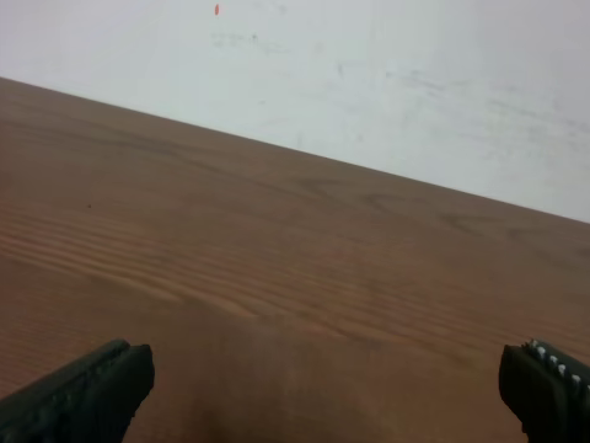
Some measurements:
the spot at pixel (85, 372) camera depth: 8 centimeters.
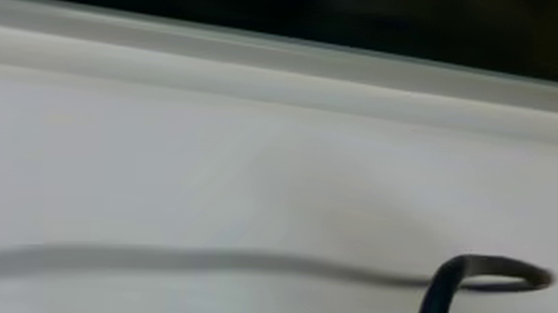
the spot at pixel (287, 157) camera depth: 49 centimeters.
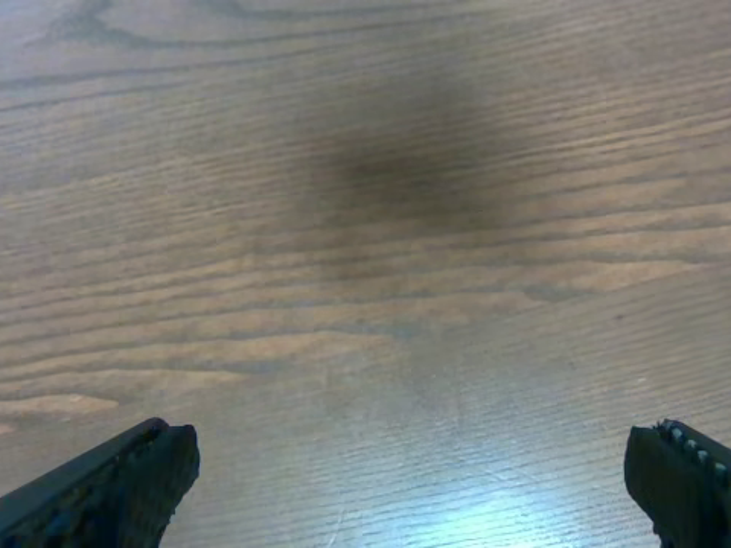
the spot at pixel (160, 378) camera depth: 30 centimeters.
